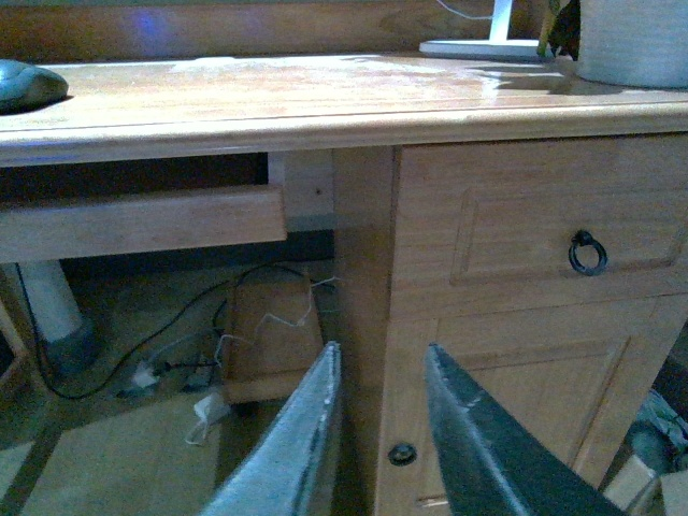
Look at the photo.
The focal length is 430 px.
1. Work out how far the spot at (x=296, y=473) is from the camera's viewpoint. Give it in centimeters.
Looks like 6.2 centimeters.
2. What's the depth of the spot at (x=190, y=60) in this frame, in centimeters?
The camera is 70.5 centimeters from the spot at (x=190, y=60).
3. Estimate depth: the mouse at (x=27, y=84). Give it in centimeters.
The camera is 36.0 centimeters from the mouse at (x=27, y=84).
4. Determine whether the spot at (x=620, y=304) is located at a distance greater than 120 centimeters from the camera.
no
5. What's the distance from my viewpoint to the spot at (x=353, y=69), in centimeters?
58.9 centimeters or so.
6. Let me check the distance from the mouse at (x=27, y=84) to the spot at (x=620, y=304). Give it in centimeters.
About 63.4 centimeters apart.
